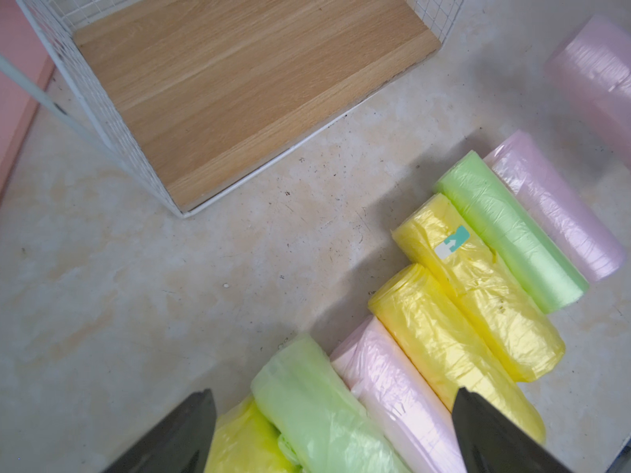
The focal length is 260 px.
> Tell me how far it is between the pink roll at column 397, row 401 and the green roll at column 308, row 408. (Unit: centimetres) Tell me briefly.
~5.9 centimeters
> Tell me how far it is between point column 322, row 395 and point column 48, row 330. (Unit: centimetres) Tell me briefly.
~20.7 centimeters
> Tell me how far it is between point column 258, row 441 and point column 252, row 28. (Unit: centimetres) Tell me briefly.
~31.6 centimeters
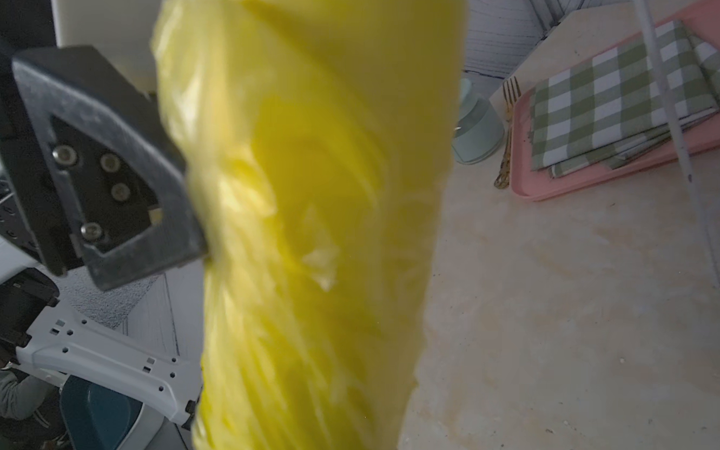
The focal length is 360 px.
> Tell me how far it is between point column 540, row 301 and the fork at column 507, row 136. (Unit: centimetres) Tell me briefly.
~26.5 centimeters
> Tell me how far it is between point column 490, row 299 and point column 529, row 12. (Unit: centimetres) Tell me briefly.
~52.9 centimeters
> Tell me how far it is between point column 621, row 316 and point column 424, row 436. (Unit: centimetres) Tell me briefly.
~20.1 centimeters
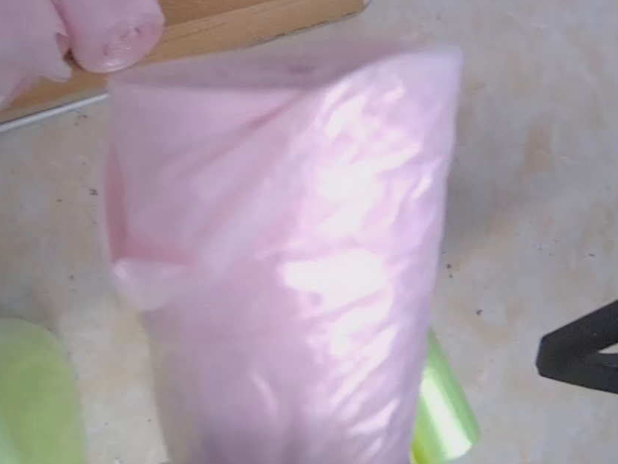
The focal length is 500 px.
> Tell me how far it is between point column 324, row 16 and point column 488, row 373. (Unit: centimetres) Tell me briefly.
~24.9 centimeters
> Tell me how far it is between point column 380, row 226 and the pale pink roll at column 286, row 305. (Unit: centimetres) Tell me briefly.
~1.5 centimeters
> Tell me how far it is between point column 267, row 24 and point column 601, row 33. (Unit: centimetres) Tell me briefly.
~36.7 centimeters
